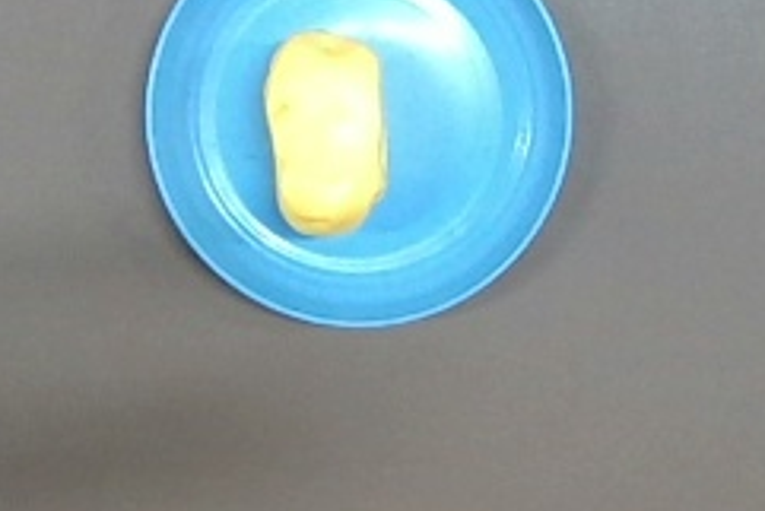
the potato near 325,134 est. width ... 5.2 centimeters.
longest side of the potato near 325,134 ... 9.1 centimeters.
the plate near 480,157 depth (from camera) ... 58.7 centimeters.
